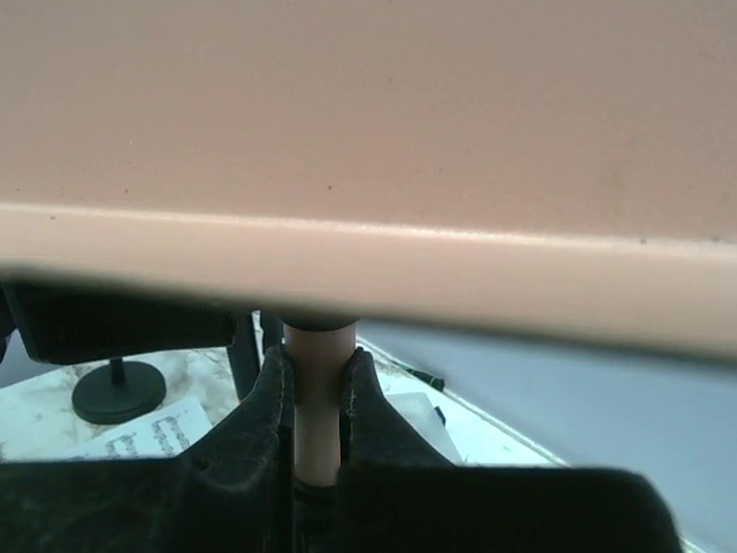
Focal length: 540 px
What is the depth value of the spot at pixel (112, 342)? About 6.5 inches
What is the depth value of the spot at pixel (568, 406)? About 24.4 inches
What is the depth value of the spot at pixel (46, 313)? About 6.7 inches
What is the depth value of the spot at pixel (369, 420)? About 3.7 inches
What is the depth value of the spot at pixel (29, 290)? About 6.5 inches
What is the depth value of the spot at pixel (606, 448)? About 23.5 inches
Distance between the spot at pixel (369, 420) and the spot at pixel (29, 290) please About 5.2 inches
